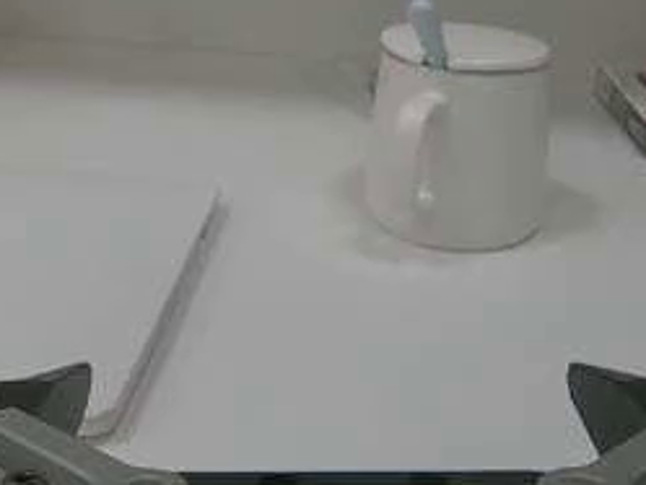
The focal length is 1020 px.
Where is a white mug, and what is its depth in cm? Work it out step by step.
Location: (457, 159)
Edges: (453, 246), (463, 24)
Apparent size = √((463 - 453)² + (246 - 24)²) = 222 px
Actual size ≈ 11.1 cm
Distance = focal length × actual size / apparent size = 1020 × 11.1 / 222 = 51.0 cm
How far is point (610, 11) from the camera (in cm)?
78.1
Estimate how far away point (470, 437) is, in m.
0.358
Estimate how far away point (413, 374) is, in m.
0.395
